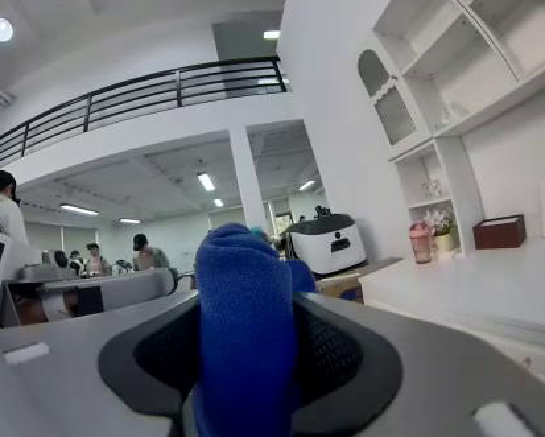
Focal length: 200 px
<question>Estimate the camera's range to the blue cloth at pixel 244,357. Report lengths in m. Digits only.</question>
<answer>0.084</answer>
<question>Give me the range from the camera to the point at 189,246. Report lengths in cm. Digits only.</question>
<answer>523.5</answer>
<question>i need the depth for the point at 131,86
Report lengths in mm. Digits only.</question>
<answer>2108</answer>
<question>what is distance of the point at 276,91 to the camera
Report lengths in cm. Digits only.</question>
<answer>248.2</answer>
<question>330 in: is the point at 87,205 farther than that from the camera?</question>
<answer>No.</answer>
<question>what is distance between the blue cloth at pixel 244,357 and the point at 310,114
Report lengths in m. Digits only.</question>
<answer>2.478</answer>
